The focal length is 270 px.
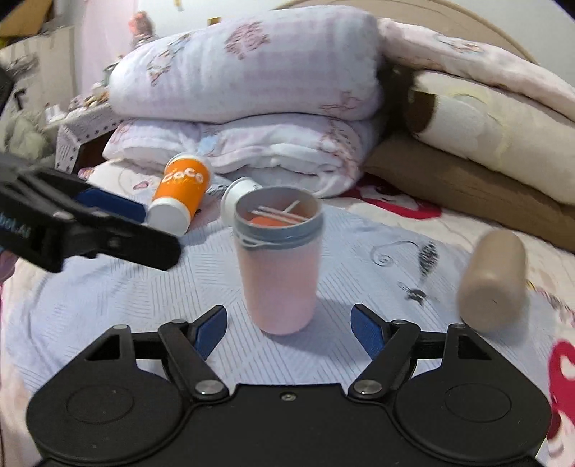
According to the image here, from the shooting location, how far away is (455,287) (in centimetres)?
26.5

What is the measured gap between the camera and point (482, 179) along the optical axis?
377mm

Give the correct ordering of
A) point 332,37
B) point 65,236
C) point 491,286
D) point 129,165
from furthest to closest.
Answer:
point 129,165, point 332,37, point 491,286, point 65,236

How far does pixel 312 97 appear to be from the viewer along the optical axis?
36.8 centimetres

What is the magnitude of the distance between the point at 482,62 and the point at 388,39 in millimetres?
174

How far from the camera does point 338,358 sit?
0.21 meters

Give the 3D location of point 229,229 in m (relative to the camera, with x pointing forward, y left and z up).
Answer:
(0.358, 0.081, 0.028)

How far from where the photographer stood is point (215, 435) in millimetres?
42

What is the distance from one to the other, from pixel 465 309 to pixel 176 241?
251 millimetres

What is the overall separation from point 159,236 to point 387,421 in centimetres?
10.9

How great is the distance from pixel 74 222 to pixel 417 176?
1.596 ft

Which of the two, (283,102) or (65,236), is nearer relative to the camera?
(65,236)

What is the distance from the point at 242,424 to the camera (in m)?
0.04

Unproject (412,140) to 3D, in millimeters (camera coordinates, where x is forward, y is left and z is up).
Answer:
(433, -232, 203)

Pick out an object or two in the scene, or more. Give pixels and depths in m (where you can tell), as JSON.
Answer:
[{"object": "taupe cup", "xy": [494, 284], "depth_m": 0.185}, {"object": "white printed cup", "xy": [237, 196]}, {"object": "orange cup", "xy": [182, 190], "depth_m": 0.333}]

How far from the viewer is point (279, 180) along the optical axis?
45.0cm

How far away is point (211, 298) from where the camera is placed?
0.26 m

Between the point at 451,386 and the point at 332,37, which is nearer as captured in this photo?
the point at 451,386
